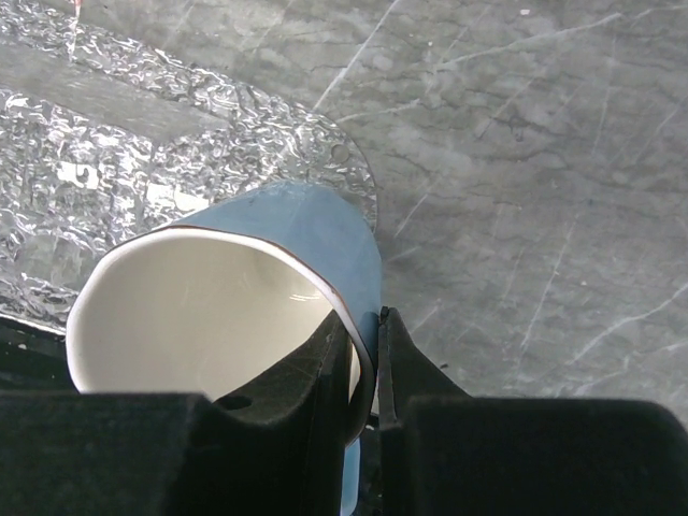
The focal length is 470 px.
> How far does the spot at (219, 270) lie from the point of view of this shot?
Its depth is about 7 inches.
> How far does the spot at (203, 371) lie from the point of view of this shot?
Its depth is about 7 inches.
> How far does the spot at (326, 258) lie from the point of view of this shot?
Its depth is about 5 inches.
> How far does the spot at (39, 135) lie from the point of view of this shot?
Its depth is about 11 inches.
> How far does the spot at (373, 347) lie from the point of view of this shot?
Its depth is about 4 inches.
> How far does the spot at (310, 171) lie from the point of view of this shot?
Its depth is about 10 inches.
